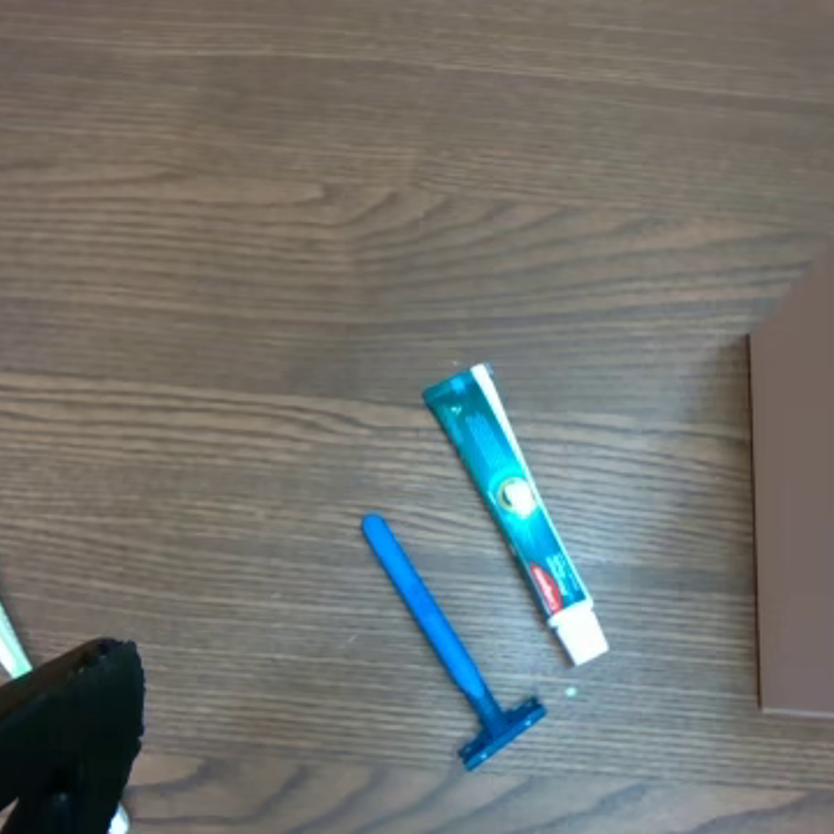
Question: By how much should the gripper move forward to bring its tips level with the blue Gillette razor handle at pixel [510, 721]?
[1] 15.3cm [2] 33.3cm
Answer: 1

